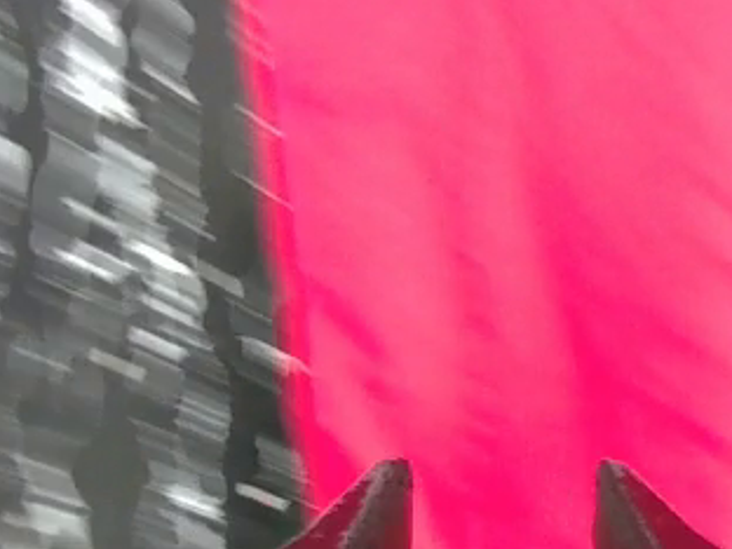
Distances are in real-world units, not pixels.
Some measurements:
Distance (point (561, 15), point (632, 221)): 0.091 m
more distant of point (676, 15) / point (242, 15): Point (242, 15)
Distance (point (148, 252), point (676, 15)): 0.246 m
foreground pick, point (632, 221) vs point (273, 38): Point (632, 221)
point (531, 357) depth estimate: 0.345 m
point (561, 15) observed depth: 0.372 m
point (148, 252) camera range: 0.429 m
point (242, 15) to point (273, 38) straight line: 0.021 m
